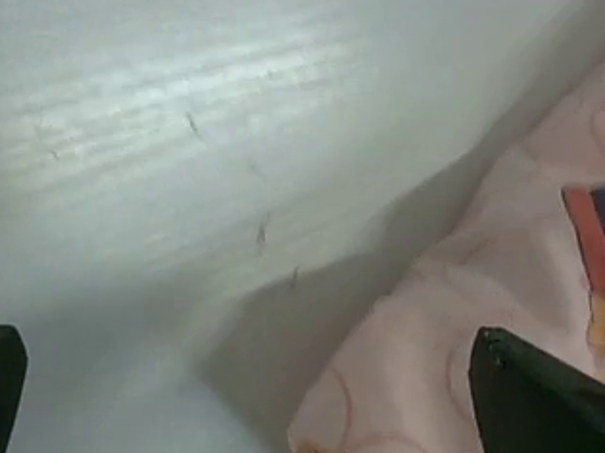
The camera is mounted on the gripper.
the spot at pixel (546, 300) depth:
0.195 meters
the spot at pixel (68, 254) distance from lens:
0.177 meters
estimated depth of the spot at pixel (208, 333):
0.197 meters
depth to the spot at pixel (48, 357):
0.176 meters
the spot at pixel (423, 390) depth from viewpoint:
0.187 meters
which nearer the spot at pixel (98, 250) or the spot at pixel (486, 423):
the spot at pixel (486, 423)
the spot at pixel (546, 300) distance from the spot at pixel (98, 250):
0.116 meters
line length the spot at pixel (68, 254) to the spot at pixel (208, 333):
0.043 meters
